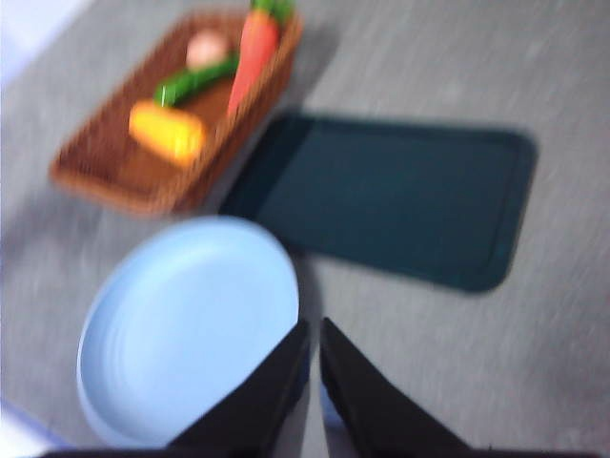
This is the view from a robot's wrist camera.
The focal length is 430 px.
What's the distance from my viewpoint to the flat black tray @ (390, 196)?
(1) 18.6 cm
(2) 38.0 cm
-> 2
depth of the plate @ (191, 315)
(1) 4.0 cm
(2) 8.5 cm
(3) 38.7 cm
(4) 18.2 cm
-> 3
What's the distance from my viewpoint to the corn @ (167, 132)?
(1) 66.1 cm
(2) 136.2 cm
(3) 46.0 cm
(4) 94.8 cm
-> 3
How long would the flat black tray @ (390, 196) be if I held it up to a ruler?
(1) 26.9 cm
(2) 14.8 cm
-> 1
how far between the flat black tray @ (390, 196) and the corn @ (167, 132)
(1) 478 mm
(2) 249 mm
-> 2
